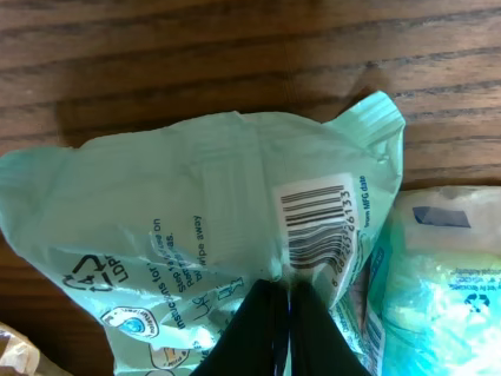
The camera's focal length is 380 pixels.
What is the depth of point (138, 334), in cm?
9.1
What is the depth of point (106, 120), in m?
0.087
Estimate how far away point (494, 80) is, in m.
0.082
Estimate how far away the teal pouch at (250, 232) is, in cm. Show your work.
Real span: about 7.6 cm
Endpoints: (41, 272), (388, 207)
Span in pixels = sqrt((388 - 41)^2 + (272 - 207)^2) = 353 px
Depth = focal length * real span / span in pixels = 380 * 7.6 / 353 = 8.2 cm
